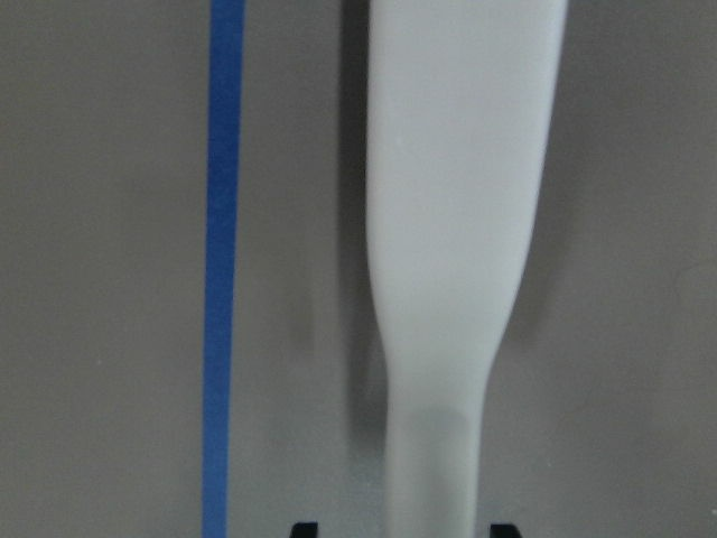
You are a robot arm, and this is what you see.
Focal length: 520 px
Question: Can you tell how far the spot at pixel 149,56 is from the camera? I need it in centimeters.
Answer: 15.6

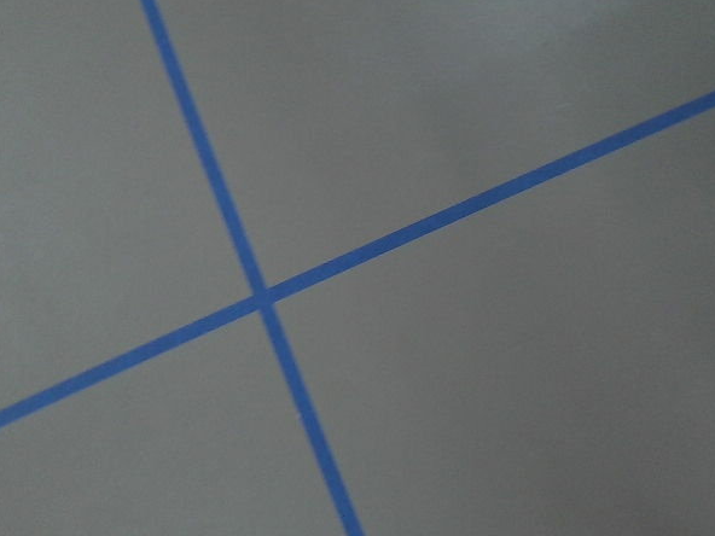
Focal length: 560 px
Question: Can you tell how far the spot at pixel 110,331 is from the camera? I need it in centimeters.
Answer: 35.7

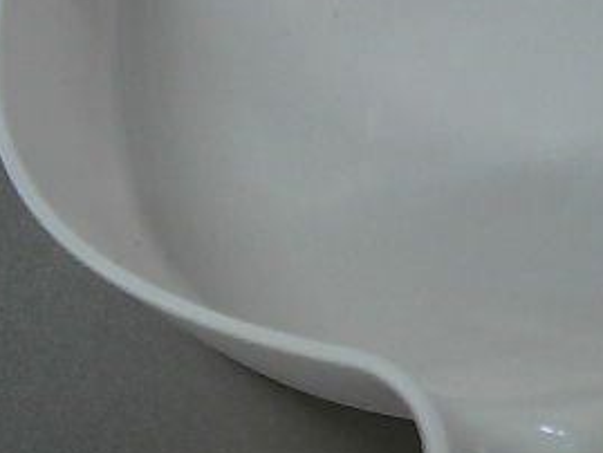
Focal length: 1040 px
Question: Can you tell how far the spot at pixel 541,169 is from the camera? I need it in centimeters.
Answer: 24.4

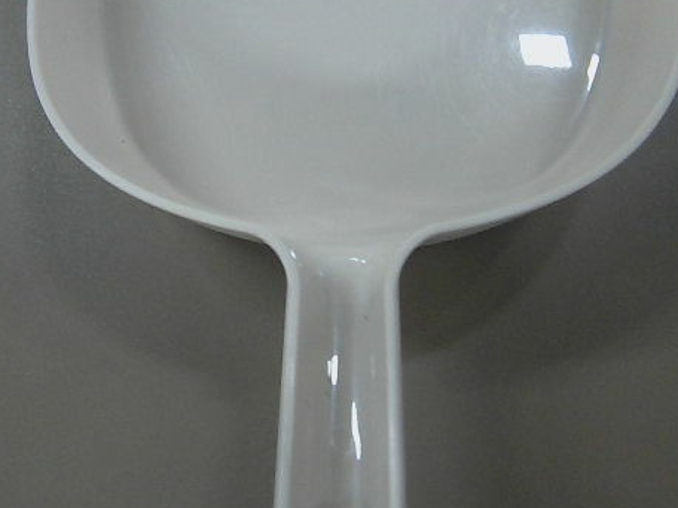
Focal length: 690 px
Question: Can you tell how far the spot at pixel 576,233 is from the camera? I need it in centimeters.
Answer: 25.9

